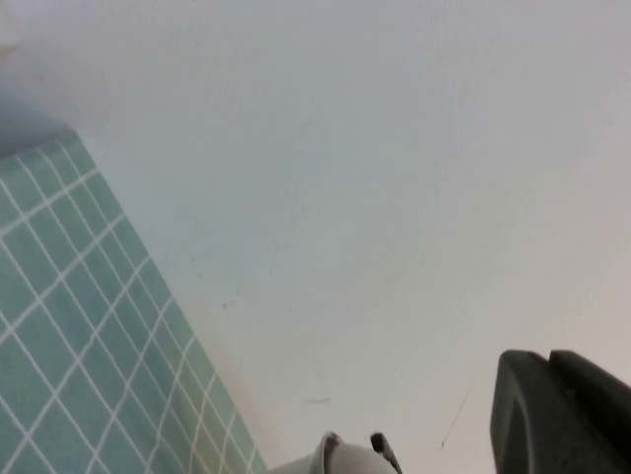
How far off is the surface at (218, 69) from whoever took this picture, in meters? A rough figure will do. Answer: 0.57m
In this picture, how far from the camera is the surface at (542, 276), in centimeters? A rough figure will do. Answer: 65cm
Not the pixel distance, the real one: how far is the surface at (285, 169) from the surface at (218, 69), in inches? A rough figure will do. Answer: 5in
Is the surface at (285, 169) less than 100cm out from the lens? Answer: yes
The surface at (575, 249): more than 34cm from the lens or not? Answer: yes
